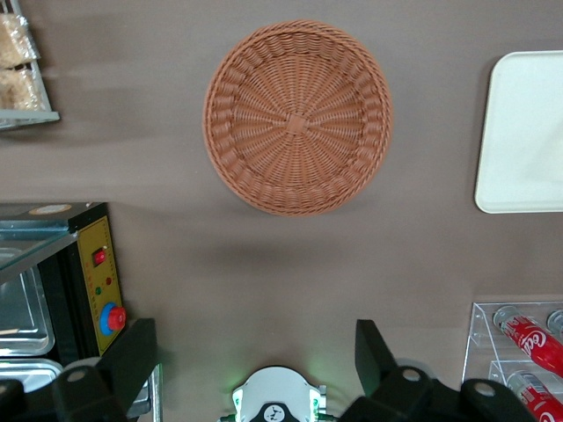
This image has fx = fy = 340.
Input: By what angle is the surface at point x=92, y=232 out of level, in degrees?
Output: 89
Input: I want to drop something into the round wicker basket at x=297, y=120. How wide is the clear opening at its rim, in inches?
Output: 10.8
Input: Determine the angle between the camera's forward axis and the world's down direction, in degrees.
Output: 16
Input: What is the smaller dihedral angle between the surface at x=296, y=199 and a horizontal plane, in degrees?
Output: 49
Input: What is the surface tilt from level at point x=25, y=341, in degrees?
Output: 29
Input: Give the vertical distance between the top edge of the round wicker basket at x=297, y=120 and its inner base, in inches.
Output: 1.8
